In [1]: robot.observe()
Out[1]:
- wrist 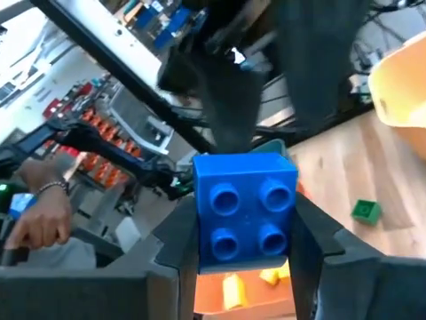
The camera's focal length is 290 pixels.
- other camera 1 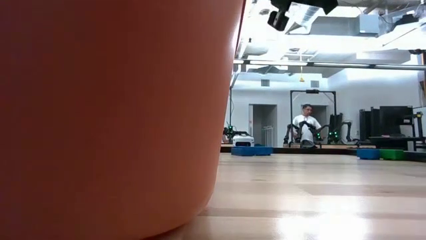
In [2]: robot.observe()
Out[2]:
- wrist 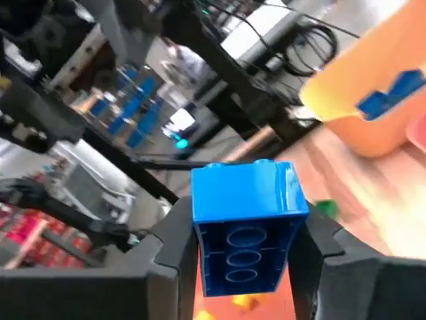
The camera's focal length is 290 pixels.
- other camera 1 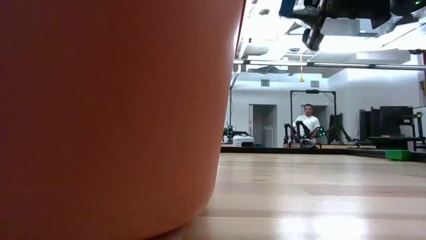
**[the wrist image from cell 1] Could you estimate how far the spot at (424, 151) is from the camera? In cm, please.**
approx. 43.0 cm

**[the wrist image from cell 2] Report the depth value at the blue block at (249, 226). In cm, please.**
approx. 8.1 cm

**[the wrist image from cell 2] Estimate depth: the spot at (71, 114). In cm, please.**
approx. 22.3 cm

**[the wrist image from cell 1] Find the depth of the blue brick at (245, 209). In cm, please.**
approx. 9.0 cm

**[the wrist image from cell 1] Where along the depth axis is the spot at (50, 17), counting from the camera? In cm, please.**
approx. 62.3 cm

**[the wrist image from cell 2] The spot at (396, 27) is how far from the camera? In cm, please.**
approx. 53.2 cm

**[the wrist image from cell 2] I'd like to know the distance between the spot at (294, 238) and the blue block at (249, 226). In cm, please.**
approx. 1.3 cm

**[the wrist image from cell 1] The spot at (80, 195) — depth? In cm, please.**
approx. 334.2 cm

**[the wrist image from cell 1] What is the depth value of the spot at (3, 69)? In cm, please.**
approx. 457.5 cm

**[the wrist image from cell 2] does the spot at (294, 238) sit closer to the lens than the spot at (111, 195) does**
yes

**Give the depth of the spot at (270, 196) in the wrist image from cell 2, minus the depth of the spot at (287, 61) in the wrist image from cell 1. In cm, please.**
-2.1 cm

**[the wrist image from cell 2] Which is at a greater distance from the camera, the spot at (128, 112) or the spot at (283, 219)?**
the spot at (128, 112)

